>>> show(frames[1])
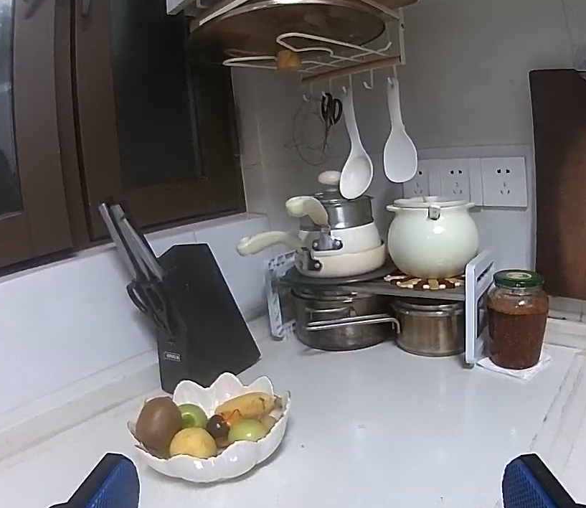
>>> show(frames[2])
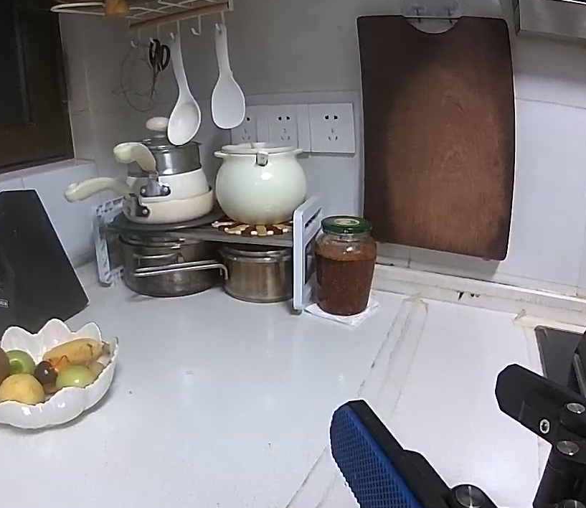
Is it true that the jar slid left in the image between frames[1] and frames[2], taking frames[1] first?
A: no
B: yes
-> B
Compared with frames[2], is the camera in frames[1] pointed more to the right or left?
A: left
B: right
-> A
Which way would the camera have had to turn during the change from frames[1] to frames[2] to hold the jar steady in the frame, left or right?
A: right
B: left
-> B
